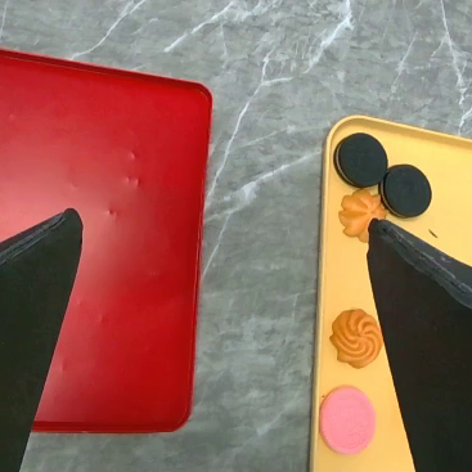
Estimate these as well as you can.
To get the orange flower cookie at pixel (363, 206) farther from the gripper, should someone slide it right or left in the camera image?
right
Gust hitting the orange flower cookie on its outward-facing side: would it move right or left in the photo?
left
Imagine arms parked at each side of the frame. Which arm, left or right, would need to stretch more to reach the red tray at pixel (22, 138)?
right
